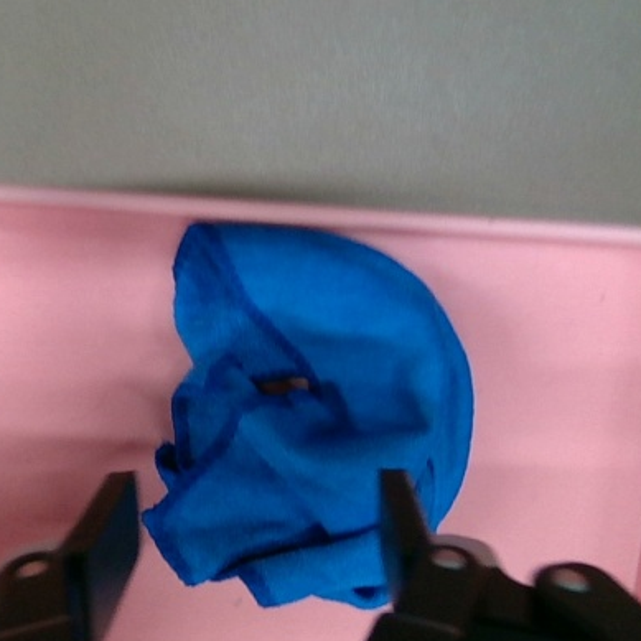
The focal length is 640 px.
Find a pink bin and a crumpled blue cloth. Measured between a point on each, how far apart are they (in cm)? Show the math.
Pink bin: at (592, 364), depth ~ 26.9 cm
Crumpled blue cloth: at (320, 402), depth ~ 24.2 cm
Offset across the image ~ 11.7 cm
Depth offset = 26.9 - 24.2 = 2.7 cm
Total distance = sqrt(offset across the image**2 + depth offset**2) = sqrt(11.7**2 + 2.7**2) = 12.0 cm
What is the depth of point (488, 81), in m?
0.249
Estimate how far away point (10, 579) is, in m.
0.109
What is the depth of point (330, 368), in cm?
24.3
